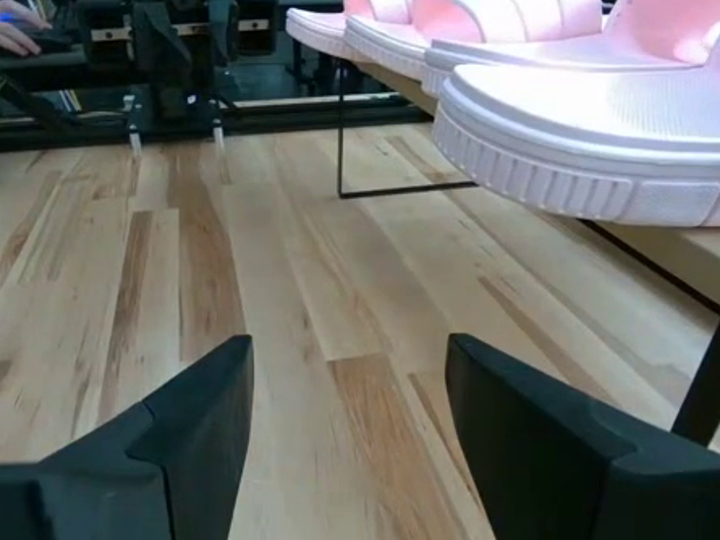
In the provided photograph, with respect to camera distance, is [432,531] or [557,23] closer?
[432,531]

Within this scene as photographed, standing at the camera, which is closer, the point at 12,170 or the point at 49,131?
the point at 12,170

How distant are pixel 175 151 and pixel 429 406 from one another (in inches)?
19.16

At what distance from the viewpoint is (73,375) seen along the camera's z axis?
0.294 meters

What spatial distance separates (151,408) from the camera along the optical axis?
0.070m

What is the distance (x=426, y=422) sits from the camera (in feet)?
0.926

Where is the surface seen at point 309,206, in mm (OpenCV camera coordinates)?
(-50, -63, 511)

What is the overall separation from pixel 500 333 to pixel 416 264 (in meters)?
0.096

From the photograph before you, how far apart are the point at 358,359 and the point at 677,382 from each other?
18.5cm

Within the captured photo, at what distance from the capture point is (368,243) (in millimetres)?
451

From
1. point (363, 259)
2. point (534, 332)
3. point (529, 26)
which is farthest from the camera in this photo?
point (363, 259)

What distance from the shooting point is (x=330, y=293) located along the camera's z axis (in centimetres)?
38.3

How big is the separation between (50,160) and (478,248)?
1.646 ft

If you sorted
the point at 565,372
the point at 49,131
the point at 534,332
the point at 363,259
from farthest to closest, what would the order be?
the point at 49,131 → the point at 363,259 → the point at 534,332 → the point at 565,372

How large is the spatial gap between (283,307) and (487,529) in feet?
0.626

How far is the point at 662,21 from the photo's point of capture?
31.5 cm

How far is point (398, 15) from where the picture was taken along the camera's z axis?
13.98 inches

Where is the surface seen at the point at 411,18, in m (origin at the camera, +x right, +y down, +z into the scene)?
(0.034, -0.170, 0.356)

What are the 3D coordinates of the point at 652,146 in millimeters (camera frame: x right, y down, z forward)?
(72, -31, 136)

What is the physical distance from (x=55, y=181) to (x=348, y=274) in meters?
0.363

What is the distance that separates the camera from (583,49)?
0.890 feet

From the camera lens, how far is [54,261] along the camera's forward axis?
1.316ft
